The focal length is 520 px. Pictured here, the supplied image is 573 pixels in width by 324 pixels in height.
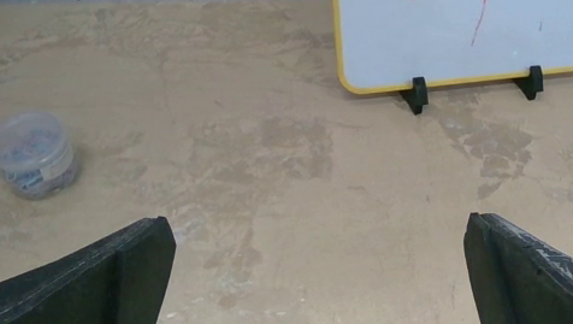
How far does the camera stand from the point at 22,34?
61.3 centimetres

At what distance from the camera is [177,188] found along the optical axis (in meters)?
0.491

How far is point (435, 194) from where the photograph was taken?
49.5 centimetres

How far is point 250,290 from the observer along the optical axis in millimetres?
432

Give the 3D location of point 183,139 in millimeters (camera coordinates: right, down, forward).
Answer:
(-100, -23, 527)

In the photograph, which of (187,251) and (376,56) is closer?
(187,251)

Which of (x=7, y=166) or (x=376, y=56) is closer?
(x=7, y=166)

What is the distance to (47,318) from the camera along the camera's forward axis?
92mm

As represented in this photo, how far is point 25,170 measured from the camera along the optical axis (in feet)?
1.469

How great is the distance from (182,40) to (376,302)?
0.376 m

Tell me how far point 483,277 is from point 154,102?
1.553 feet

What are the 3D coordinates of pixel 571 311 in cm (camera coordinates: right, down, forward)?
(4.6, 2.4, 8.0)

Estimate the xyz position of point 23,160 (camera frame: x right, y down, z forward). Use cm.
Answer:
(-21.1, -0.2, 44.3)

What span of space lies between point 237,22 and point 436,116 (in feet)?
0.887

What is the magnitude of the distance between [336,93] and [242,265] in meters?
0.227

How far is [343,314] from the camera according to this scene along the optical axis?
16.56 inches

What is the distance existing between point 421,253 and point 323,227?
91 millimetres

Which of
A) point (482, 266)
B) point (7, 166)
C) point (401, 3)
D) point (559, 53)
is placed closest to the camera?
point (482, 266)

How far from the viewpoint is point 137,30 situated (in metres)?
0.627

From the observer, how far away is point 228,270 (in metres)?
0.443

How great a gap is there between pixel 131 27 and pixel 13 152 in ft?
0.797

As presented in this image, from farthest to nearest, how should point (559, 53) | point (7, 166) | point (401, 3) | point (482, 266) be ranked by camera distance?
point (559, 53) > point (401, 3) > point (7, 166) > point (482, 266)

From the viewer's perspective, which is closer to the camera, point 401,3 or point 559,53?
point 401,3
